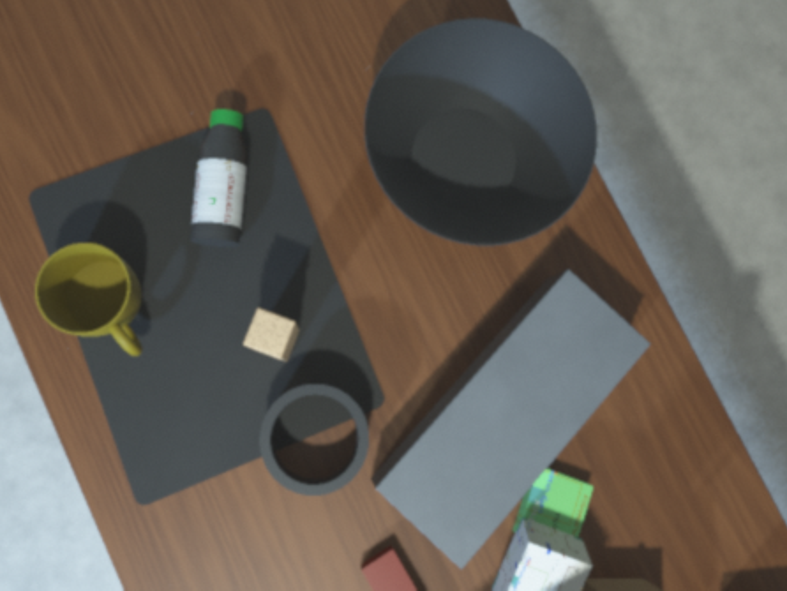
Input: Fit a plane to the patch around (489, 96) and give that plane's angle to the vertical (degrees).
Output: 35 degrees.
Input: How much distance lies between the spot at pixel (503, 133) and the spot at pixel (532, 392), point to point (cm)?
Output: 26.1 cm.
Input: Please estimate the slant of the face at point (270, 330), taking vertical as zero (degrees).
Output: 90 degrees.
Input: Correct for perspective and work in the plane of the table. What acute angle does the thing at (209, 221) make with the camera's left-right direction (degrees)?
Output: 87 degrees.
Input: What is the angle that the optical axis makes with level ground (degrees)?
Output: 82 degrees.
